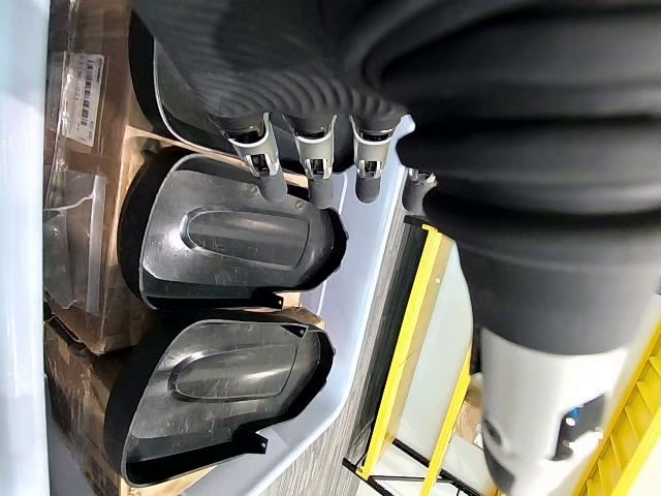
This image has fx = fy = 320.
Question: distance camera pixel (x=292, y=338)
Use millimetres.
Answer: 381 millimetres.

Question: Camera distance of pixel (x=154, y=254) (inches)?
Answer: 10.4 inches.

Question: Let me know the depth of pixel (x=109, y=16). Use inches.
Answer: 9.5 inches.

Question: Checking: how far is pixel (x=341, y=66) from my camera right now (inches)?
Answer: 2.6 inches.

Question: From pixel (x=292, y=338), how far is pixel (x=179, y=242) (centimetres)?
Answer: 16.9 centimetres.

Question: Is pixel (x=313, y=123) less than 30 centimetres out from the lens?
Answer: Yes.

